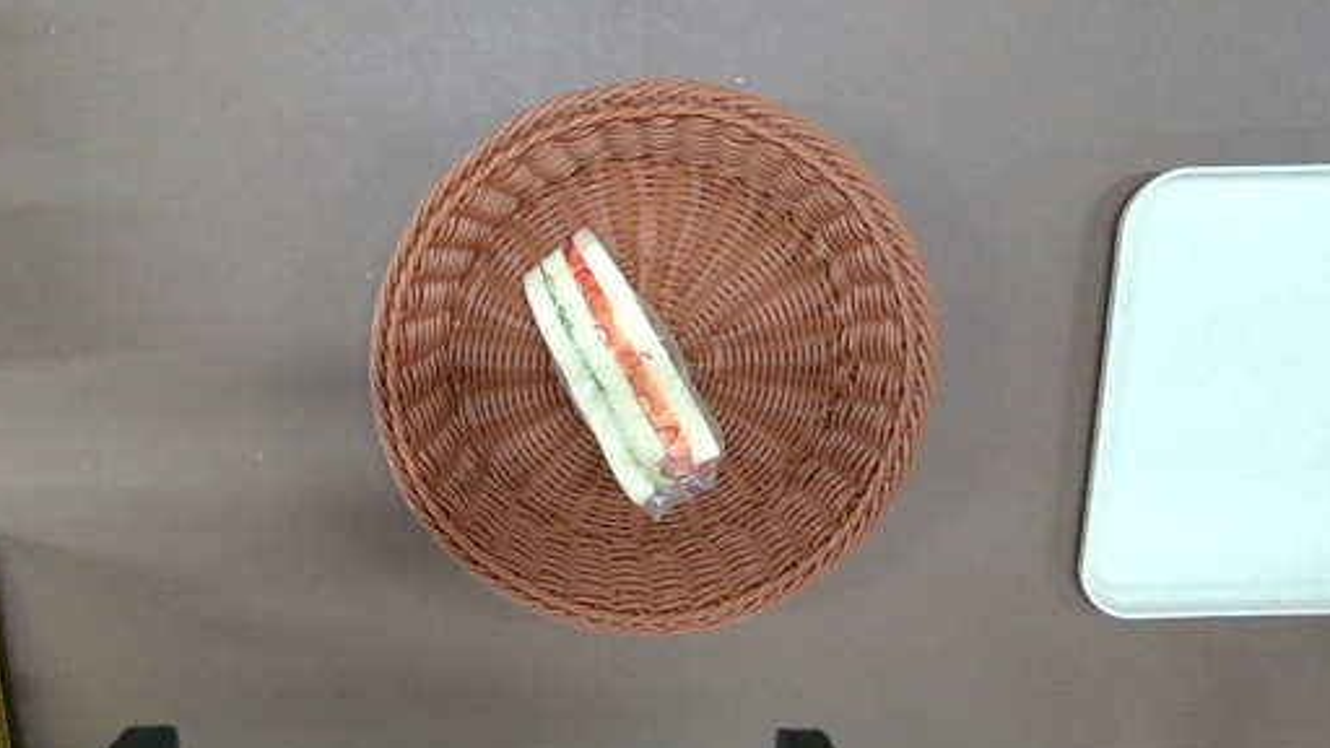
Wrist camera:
With the tray near (1237, 492) as the goal, is the required motion of the reddish-brown wicker basket near (741, 219) to the left or to the right in the image? right
Is the reddish-brown wicker basket near (741, 219) too wide for the robot's fingers, which open to 59 centimeters? True or false? false
If the reddish-brown wicker basket near (741, 219) were slid to the tray near (1237, 492), which way would it move in the image, down or up? down
